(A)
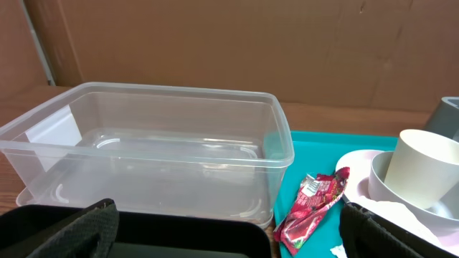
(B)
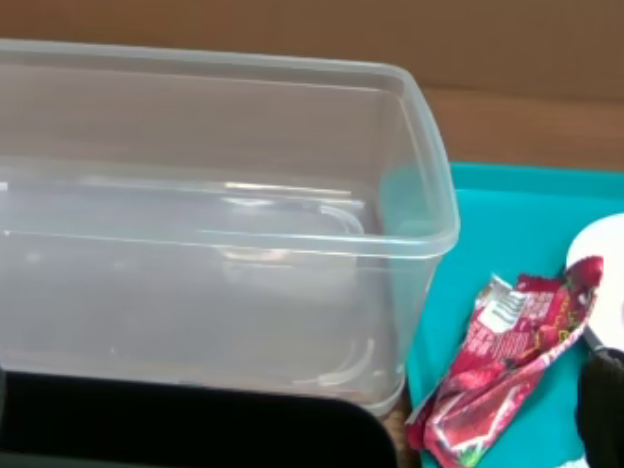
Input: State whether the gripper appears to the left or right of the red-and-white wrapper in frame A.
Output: left
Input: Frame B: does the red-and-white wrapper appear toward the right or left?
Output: right
